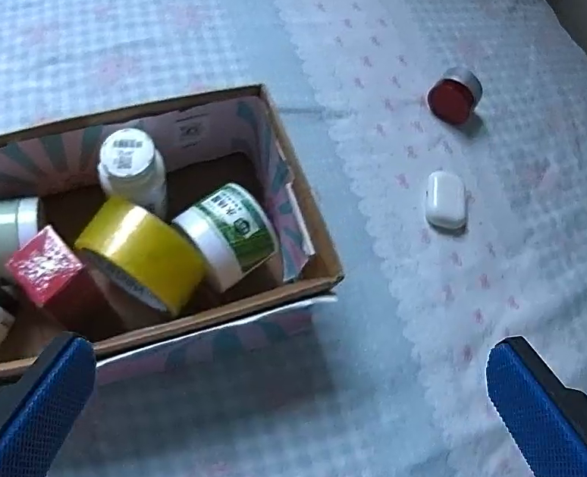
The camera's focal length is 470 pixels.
Q: Determine whether the spot at pixel 233,373 is located at a distance greater than 21 inches from the camera.
A: no
Q: Distance between the spot at pixel 414,145 and the spot at pixel 90,411 please
(in inches) Just the number.
A: 15.4
Q: Has the spot at pixel 328,205 got more than 30 inches of space between it and the camera?
A: no
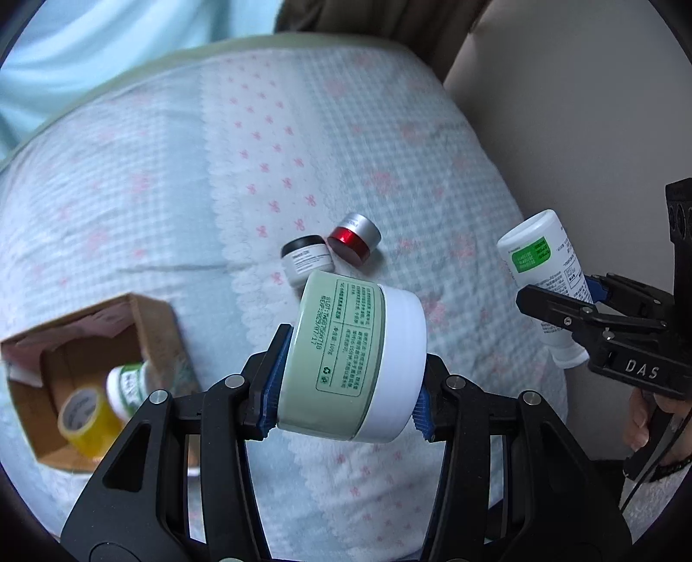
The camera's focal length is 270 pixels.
Q: Determine whether the spot at pixel 173,109 is located at a distance greater than 20 inches from the camera.
A: no
Q: Distance between the spot at pixel 173,109 and the spot at pixel 177,159 please
(in inches) Just the number.
A: 4.5
Q: Has the spot at pixel 326,54 got more than 28 inches of space between it and the camera?
A: no
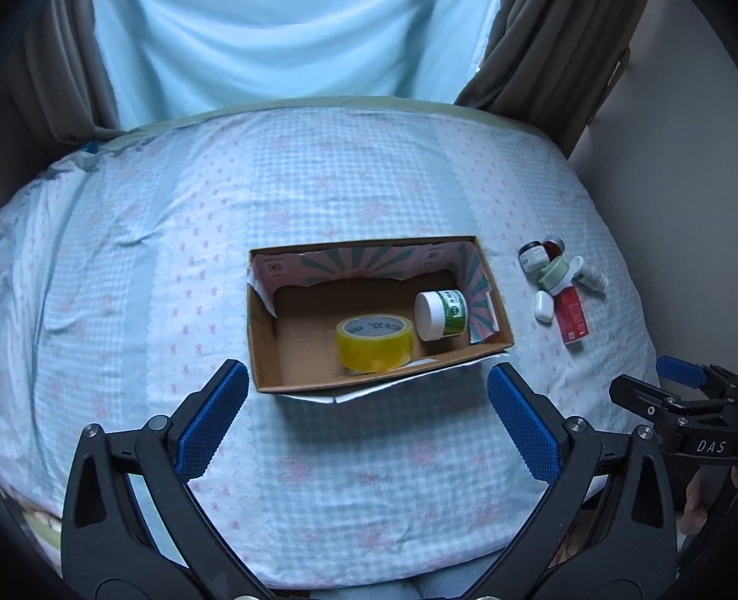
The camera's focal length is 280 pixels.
Q: Determine whether the spot at pixel 217,99 is located at a distance greater than 19 inches from the camera.
A: yes
Q: Distance between the spot at pixel 596,234 and the spot at pixel 197,438 please
(in inches) Just the number.
A: 32.8
Q: Has the spot at pixel 325,385 got more than 7 inches of space between it and the camera?
A: yes
